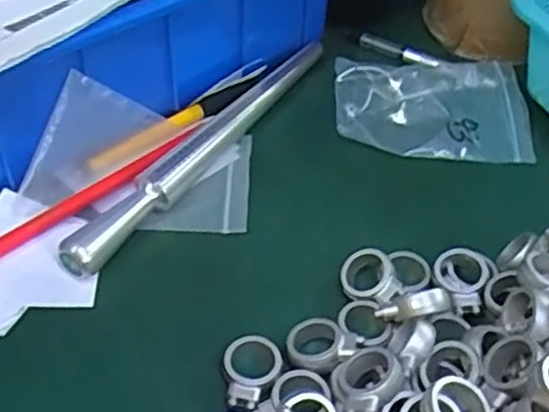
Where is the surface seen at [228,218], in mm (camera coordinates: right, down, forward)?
(-25, 7, 382)

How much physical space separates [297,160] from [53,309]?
166 millimetres

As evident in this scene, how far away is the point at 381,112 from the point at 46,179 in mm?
203

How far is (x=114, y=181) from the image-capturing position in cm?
39.6

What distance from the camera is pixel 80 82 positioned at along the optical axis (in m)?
0.376

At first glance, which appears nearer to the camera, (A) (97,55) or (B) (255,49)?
(A) (97,55)

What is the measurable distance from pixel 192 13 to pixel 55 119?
0.096m

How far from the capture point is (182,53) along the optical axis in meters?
0.416

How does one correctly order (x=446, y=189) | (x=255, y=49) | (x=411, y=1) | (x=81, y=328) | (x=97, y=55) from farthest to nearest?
(x=411, y=1) > (x=255, y=49) > (x=446, y=189) > (x=97, y=55) > (x=81, y=328)

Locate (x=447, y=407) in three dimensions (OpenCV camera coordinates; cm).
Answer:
(6.9, 8.0, 28.4)

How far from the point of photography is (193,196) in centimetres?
40.0

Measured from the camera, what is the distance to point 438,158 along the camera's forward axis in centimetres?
42.6

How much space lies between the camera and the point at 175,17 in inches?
15.43

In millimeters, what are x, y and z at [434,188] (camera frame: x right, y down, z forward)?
(92, -10, 411)

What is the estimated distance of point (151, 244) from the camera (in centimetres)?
37.6

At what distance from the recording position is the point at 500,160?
0.426m

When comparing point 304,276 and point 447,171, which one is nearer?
point 304,276

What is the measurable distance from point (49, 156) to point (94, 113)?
3.4 cm

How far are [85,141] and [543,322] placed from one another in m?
0.254

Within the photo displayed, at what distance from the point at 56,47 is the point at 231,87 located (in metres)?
0.121

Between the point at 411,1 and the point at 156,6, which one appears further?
the point at 411,1

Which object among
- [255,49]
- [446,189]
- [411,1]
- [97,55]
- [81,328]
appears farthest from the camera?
[411,1]

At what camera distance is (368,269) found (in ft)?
1.192
